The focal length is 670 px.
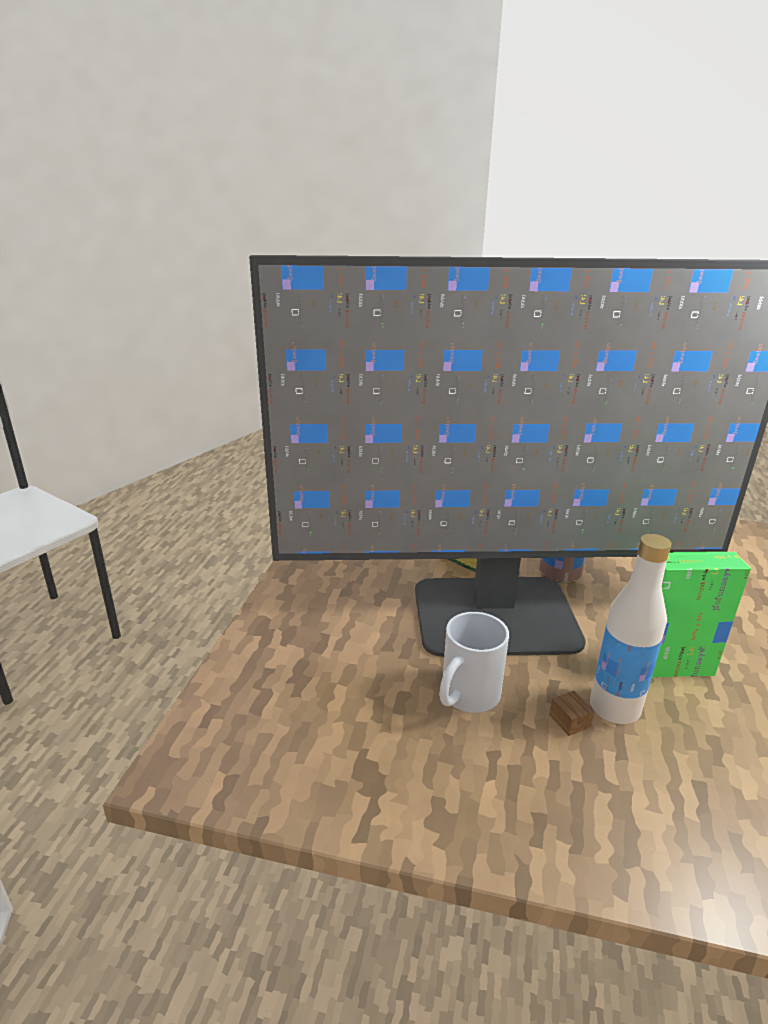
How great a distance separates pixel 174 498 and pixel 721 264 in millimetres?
2830

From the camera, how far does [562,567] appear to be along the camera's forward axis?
1.01 m

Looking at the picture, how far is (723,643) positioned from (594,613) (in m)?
0.18

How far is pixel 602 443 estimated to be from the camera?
0.82m

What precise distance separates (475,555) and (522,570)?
0.19m

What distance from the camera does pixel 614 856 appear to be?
634 millimetres

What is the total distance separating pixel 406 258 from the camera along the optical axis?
27.98 inches

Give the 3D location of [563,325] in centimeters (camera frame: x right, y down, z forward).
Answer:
(20.2, -21.0, 75.2)

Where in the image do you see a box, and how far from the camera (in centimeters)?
[699,611], 80.0 centimeters

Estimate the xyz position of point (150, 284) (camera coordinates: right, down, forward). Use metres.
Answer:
(-1.080, -1.052, 3.094)

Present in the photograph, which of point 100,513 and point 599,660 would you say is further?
point 100,513

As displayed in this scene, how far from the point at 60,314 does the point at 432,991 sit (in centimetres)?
271.5

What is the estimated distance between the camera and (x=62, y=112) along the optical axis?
2566 mm

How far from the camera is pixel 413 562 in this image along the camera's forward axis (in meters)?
1.07

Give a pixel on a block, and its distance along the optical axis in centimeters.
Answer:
(571, 713), 75.7 centimeters

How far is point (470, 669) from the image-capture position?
29.95 inches

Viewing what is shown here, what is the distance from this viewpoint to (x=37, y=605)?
8.040 feet

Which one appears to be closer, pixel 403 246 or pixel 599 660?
pixel 599 660

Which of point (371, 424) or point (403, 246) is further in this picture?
point (403, 246)
